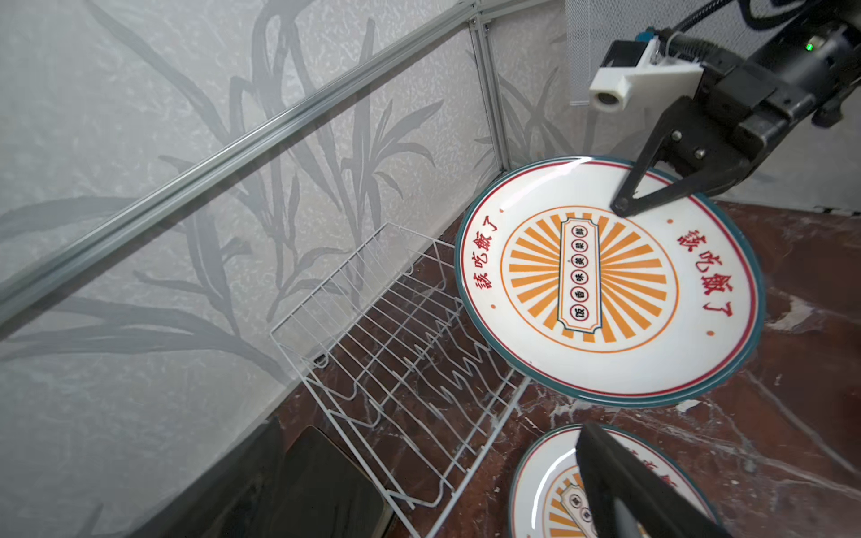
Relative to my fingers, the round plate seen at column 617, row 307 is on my right.
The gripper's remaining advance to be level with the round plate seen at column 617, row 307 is 0.120 metres.
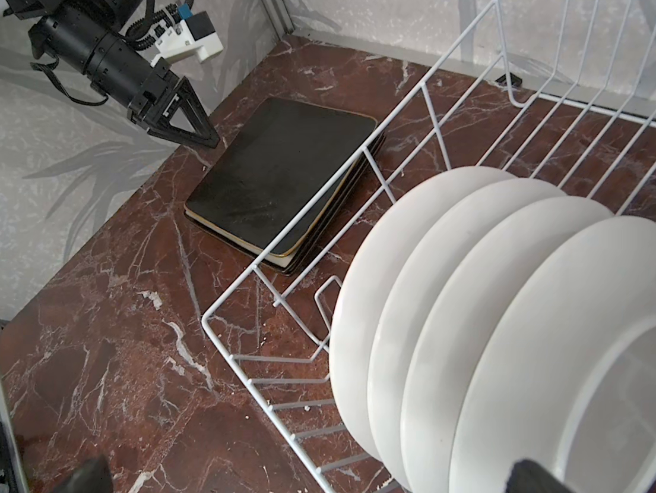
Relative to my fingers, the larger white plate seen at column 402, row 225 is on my right.
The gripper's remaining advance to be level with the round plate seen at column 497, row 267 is 0.105 metres.
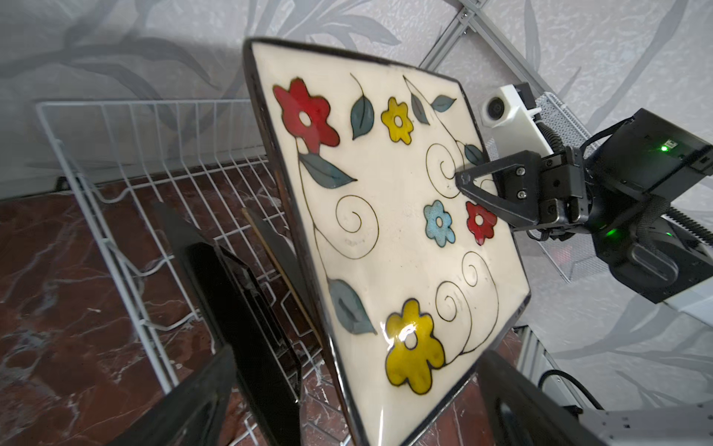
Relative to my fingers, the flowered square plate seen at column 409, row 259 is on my right.
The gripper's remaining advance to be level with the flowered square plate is 0.079 metres.
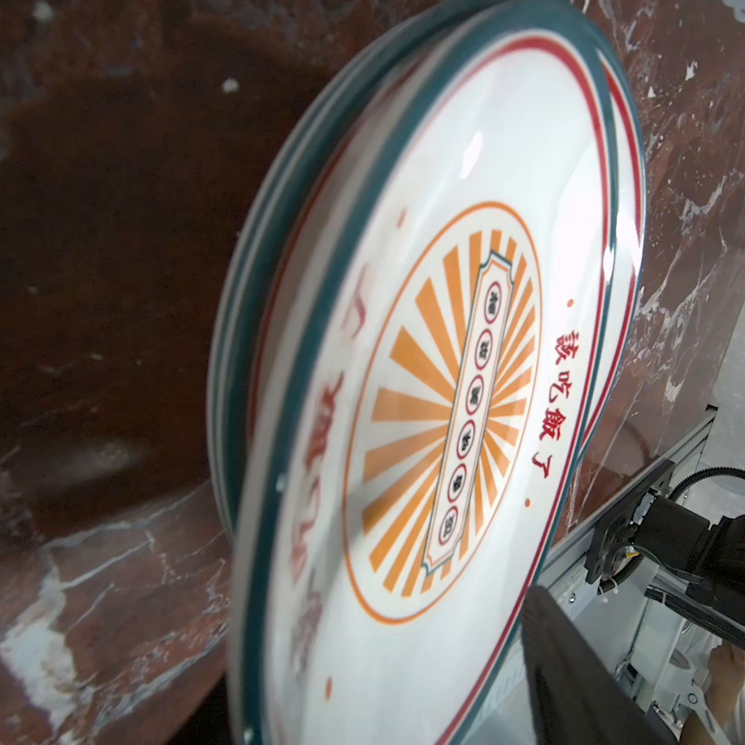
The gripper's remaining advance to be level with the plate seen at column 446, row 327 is 0.046 metres.
